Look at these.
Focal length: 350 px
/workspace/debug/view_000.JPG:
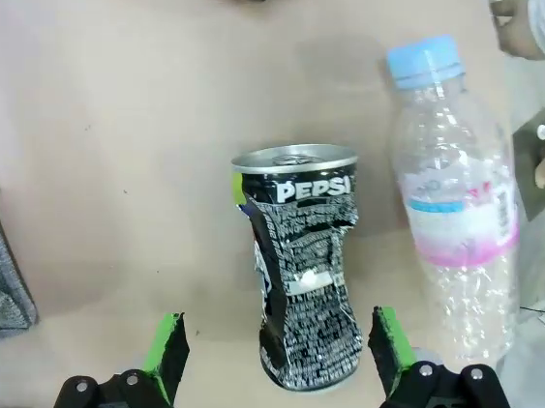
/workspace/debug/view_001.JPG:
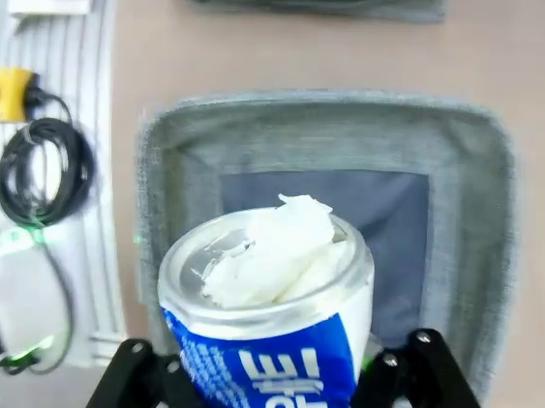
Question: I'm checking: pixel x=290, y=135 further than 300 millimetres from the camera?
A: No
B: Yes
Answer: A

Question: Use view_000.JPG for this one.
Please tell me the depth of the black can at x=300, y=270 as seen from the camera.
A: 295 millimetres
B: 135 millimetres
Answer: B

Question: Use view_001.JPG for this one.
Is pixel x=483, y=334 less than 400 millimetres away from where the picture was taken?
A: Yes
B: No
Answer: A

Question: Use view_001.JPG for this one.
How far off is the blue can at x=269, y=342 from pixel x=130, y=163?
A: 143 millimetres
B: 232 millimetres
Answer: B

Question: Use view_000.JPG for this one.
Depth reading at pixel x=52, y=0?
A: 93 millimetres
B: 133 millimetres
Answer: B

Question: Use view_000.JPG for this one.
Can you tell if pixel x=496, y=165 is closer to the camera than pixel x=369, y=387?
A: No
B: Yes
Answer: B

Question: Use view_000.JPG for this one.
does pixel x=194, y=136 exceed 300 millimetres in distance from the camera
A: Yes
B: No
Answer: B

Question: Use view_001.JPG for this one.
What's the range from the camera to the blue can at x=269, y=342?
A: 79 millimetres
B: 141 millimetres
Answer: A

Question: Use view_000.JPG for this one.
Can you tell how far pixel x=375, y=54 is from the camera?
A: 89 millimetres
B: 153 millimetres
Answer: B

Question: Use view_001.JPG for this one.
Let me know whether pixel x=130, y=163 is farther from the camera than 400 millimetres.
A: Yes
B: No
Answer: B

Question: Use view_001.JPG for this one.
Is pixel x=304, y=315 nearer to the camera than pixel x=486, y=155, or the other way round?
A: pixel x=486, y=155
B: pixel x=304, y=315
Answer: B

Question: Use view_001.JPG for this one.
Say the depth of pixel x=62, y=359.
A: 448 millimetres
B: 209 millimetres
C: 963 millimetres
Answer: A

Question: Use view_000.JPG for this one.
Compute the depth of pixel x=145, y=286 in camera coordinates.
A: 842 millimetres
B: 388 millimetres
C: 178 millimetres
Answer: C

